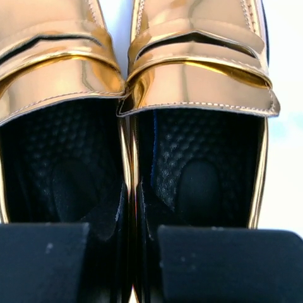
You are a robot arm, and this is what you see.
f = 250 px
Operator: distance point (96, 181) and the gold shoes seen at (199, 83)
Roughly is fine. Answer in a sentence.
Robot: It comes to 8 centimeters.
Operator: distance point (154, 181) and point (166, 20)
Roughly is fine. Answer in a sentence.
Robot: It comes to 9 centimeters.
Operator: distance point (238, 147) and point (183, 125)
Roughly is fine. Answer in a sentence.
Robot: It comes to 3 centimeters.
